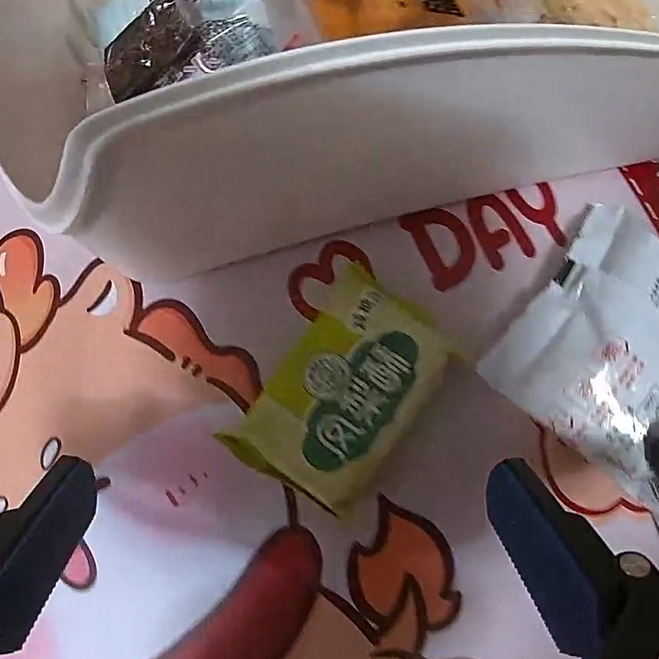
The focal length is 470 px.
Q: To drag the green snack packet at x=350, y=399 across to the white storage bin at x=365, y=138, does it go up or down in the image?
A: up
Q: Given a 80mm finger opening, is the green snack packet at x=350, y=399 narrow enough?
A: yep
